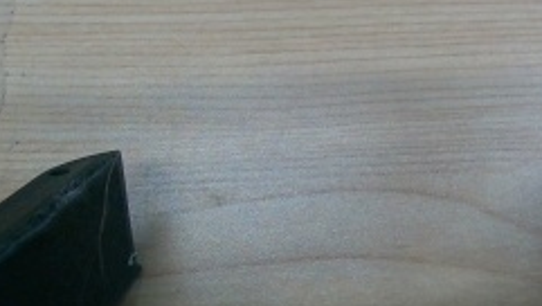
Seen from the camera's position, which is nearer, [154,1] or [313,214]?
[313,214]

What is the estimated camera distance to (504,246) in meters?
0.092

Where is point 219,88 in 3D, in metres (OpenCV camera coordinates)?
(-0.011, -0.015, 0.114)

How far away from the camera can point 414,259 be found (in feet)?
0.304

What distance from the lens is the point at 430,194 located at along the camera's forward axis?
98 millimetres

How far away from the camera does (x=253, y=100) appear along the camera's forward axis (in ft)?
0.365

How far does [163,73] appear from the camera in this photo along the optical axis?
0.117 meters

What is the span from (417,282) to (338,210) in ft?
0.068

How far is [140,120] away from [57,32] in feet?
0.113

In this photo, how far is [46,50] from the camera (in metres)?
0.123

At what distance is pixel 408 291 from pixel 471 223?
0.062 ft

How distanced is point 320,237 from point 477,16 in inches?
2.65

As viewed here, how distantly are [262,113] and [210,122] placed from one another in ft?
0.038

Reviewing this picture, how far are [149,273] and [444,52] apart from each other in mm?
81

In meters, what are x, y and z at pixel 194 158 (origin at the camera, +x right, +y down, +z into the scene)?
(-0.016, 0.001, 0.107)

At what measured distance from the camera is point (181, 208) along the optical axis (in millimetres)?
102

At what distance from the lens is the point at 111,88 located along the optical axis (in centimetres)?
11.7

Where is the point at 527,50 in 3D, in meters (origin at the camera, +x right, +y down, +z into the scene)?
(0.061, -0.024, 0.110)

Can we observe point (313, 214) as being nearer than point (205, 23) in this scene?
Yes

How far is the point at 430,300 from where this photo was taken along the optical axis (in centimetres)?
8.9

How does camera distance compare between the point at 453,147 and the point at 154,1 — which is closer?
the point at 453,147
